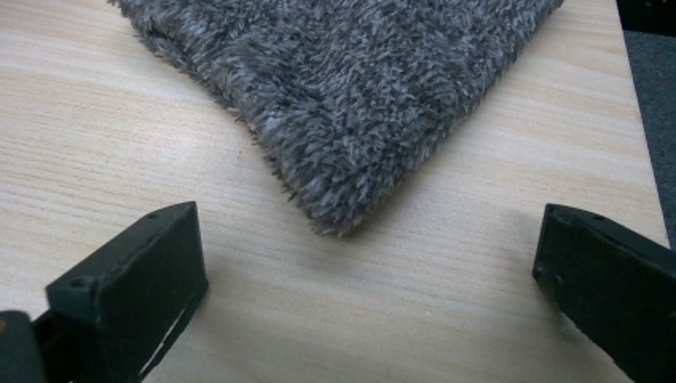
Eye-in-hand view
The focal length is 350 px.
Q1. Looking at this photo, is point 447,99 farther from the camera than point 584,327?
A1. Yes

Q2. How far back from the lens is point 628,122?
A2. 12.2 centimeters

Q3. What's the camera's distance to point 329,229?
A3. 7.8 centimeters

